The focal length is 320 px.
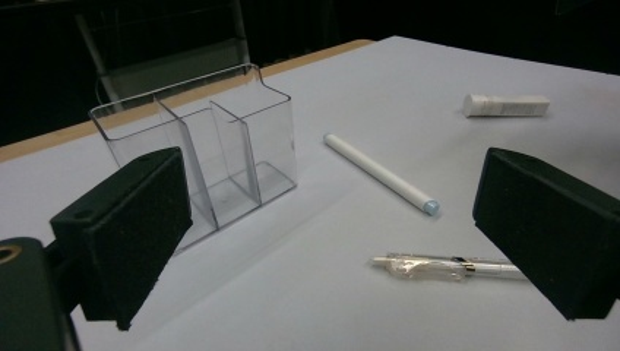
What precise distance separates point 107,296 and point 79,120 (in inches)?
77.79

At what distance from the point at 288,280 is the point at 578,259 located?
174mm

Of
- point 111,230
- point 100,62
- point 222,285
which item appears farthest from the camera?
point 100,62

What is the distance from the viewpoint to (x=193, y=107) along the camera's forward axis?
254 millimetres

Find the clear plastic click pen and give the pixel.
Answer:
(439, 266)

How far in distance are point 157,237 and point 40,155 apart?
1.338ft

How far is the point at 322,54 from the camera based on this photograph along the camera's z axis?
681mm

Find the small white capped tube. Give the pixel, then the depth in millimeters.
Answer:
(506, 104), 364 millimeters

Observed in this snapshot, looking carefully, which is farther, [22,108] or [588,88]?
[22,108]

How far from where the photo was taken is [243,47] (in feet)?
6.129

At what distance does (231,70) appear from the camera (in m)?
0.262

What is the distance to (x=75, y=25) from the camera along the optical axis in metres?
1.407

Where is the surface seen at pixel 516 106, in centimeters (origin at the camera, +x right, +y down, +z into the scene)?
(24.3, -8.0, 36.6)

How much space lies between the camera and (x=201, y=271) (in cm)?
22.3

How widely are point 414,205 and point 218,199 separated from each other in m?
0.159

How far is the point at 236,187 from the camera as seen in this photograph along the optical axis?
0.805 ft

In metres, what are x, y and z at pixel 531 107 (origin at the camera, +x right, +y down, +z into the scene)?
(0.260, -0.079, 0.367)

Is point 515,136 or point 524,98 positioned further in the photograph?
point 524,98

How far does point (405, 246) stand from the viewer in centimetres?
23.1
